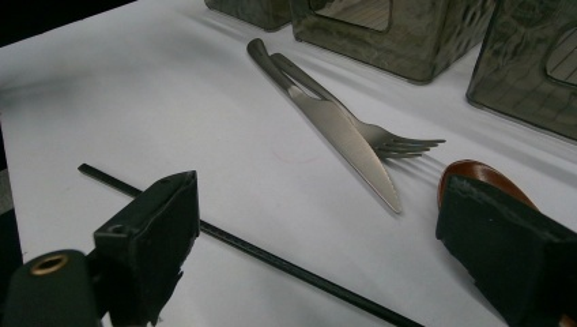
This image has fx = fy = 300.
How far from the camera would you say the spot at (x=494, y=96) is in metres? Digits only.
0.181
From the camera, how far is the spot at (x=506, y=230) in metres? Digits only.
0.066
Ranking the spot at (x=319, y=228) and the spot at (x=464, y=196) by distance from the camera, which comes out farther?
spot at (x=319, y=228)
which is nearer, the spot at (x=408, y=83) or the spot at (x=414, y=229)
spot at (x=414, y=229)
Quick one: depth of the spot at (x=116, y=83) in metres? Digits only.
0.300
In the actual world, the spot at (x=319, y=228) is how far from the spot at (x=464, y=196) in metres? Digits only.
0.083
